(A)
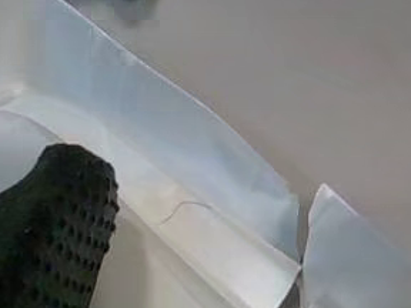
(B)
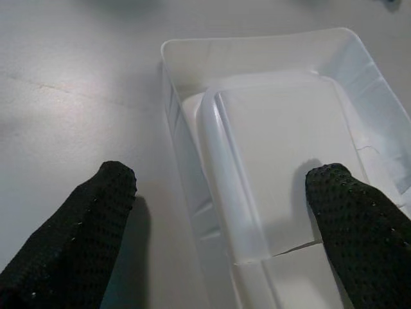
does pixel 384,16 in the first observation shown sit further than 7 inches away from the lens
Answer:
Yes.
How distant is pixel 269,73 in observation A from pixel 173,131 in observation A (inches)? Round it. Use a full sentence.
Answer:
The 3D distance between pixel 173,131 in observation A and pixel 269,73 in observation A comes to 3 inches.
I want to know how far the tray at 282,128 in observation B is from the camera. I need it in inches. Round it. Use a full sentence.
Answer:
The tray at 282,128 in observation B is at a depth of 4 inches.
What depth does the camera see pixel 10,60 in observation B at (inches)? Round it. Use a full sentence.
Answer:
The camera sees pixel 10,60 in observation B at a depth of 5 inches.
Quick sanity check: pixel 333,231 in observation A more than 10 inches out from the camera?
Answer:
No.
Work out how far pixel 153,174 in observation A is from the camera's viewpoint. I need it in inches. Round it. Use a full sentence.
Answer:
The z-distance from the camera to pixel 153,174 in observation A is 5 inches.
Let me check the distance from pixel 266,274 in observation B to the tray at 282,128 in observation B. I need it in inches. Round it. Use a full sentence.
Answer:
The distance separating pixel 266,274 in observation B and the tray at 282,128 in observation B is roughly 2 inches.
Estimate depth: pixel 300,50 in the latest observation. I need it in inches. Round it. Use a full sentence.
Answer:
Measured from the camera, pixel 300,50 in the latest observation is 5 inches away.
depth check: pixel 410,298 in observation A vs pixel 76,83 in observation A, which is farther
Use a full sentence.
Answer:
Between pixel 410,298 in observation A and pixel 76,83 in observation A, the one lying at greater depth is pixel 76,83 in observation A.
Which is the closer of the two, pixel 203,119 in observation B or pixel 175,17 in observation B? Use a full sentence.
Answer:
Out of pixel 203,119 in observation B and pixel 175,17 in observation B, closest to the camera is pixel 203,119 in observation B.
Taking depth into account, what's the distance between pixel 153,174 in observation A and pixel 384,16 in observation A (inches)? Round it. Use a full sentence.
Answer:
Pixel 384,16 in observation A lies at a distance from pixel 153,174 in observation A of about 7 inches.
